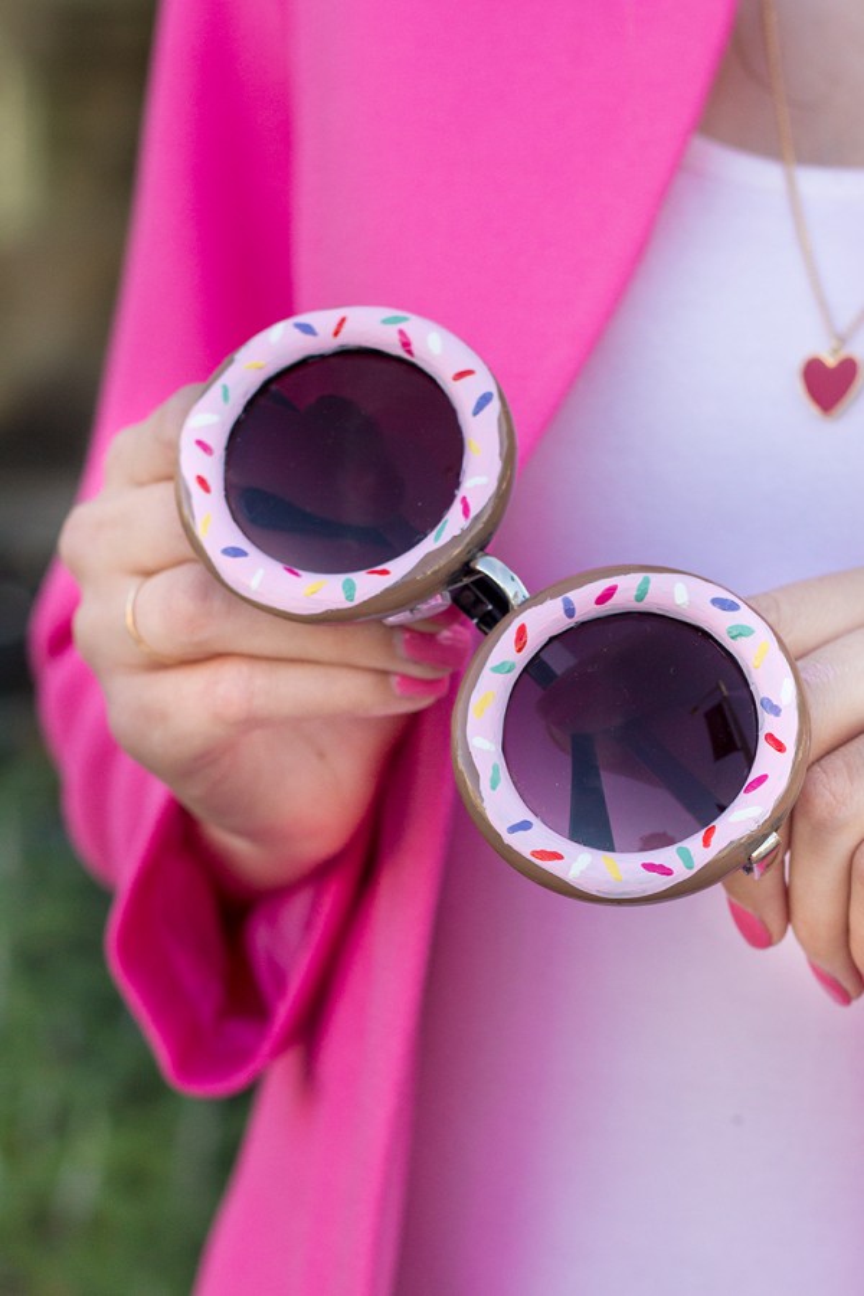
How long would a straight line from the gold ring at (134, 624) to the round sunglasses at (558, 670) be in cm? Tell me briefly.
Roughly 9.9 cm in a straight line.
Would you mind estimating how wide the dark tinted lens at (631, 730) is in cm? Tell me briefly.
About 4.6 cm.
